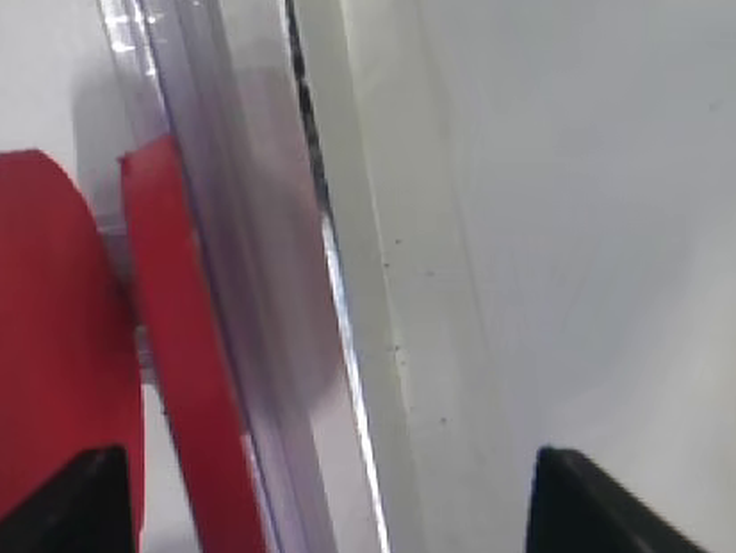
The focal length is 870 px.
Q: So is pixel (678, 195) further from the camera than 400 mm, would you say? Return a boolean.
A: false
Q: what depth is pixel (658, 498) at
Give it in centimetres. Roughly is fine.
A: That's 21 cm.
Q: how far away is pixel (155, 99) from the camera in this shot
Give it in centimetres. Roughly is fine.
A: 17 cm or so.
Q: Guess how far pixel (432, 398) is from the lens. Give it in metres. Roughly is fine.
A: 0.20 m.
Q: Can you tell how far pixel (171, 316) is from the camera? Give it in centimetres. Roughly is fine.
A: I'd say 11 cm.
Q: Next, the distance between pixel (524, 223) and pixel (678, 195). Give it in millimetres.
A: Somewhere around 31 mm.
